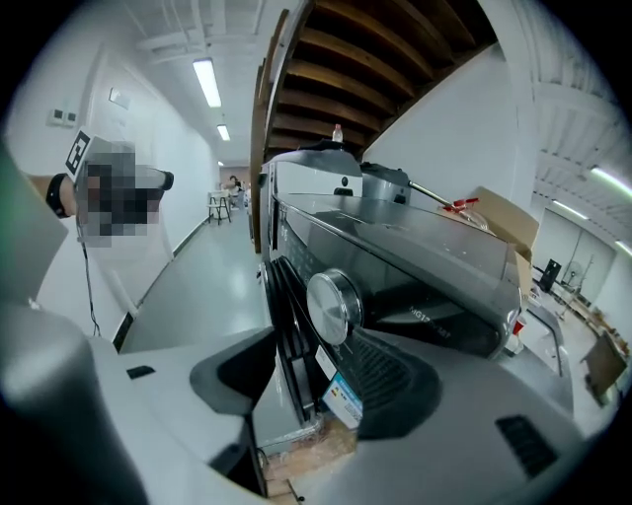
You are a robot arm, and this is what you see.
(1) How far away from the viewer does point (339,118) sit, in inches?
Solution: roughly 45.1 inches
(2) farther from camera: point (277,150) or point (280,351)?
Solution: point (277,150)
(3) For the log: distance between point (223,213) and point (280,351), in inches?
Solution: roughly 156.8 inches
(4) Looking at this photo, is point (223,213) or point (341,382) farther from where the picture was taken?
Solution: point (223,213)
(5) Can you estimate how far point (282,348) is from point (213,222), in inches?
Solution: roughly 153.8 inches
